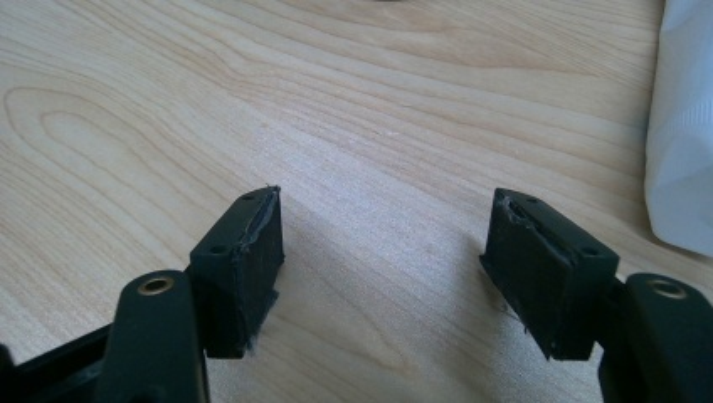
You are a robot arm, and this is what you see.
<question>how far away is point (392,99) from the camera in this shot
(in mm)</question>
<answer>Around 138 mm</answer>
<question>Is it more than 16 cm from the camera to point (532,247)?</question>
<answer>No</answer>
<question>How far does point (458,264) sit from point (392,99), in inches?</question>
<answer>Around 2.6 in</answer>
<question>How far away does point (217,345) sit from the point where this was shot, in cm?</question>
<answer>Around 6.8 cm</answer>
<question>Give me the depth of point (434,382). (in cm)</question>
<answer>Around 9.2 cm</answer>
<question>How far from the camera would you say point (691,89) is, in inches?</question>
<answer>Around 4.0 in</answer>
